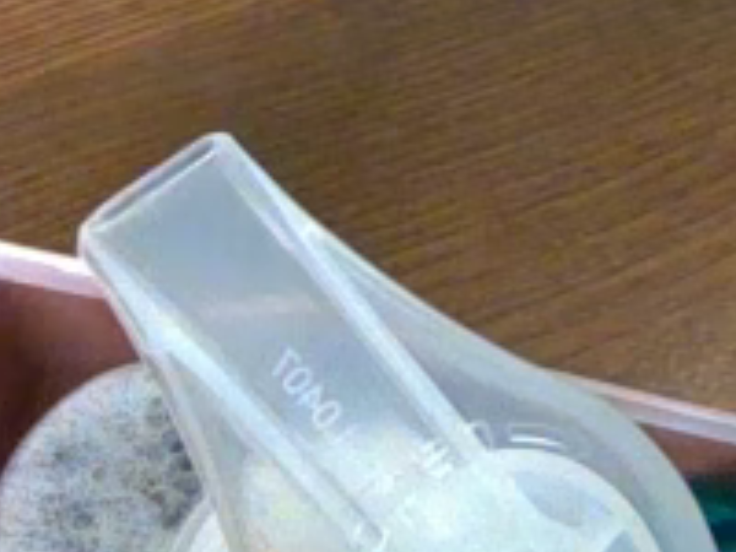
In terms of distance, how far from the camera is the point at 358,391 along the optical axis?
8.8 centimetres

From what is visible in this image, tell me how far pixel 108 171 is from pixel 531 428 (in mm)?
193

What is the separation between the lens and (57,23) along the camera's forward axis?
27.1 centimetres

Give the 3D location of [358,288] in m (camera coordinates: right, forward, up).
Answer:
(0.000, 0.092, -0.001)

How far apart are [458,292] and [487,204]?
0.022 meters

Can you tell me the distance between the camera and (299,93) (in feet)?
0.901

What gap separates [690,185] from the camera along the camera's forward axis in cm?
28.2

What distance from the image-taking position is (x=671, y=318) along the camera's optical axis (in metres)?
0.272

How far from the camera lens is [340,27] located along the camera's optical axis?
0.921 ft

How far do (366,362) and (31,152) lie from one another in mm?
190

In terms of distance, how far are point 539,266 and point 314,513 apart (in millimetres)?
191

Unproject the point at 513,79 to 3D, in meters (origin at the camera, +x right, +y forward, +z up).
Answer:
(0.035, 0.284, 0.047)

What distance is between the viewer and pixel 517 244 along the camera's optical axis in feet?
0.891

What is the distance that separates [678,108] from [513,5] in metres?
0.048

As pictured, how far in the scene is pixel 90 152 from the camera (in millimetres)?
264

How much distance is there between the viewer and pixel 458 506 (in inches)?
3.25

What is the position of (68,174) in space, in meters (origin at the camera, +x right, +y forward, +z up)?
(-0.062, 0.262, 0.022)
